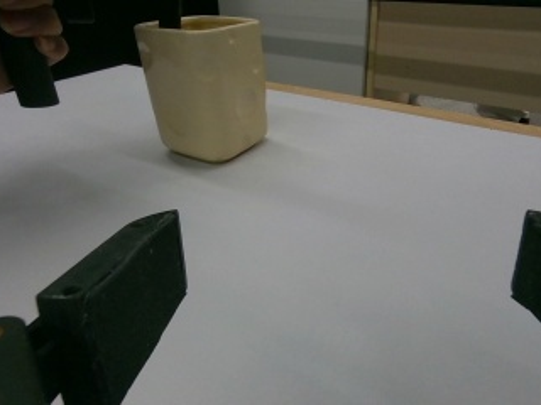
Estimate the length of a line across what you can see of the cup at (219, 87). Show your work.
Real size ≈ 9.8 cm
Edge pixels: (149, 95), (265, 82)
Size in the image = √((265 - 149)² + (95 - 82)²) = 117 px
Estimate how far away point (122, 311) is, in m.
0.07
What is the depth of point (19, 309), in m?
0.19
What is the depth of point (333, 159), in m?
0.33
